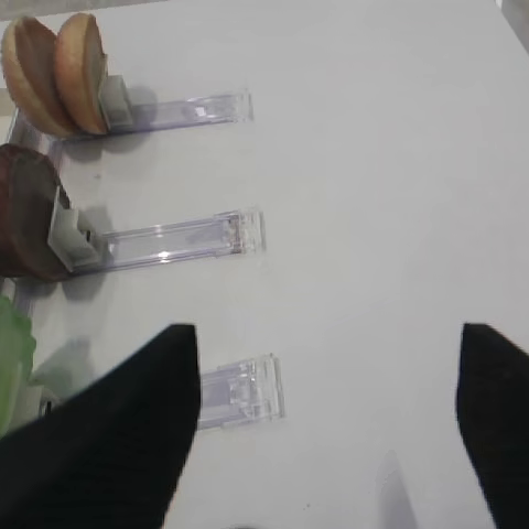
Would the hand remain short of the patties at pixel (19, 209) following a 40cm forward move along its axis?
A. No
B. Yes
A
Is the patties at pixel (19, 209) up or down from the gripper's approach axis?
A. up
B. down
B
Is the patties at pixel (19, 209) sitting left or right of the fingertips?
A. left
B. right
A
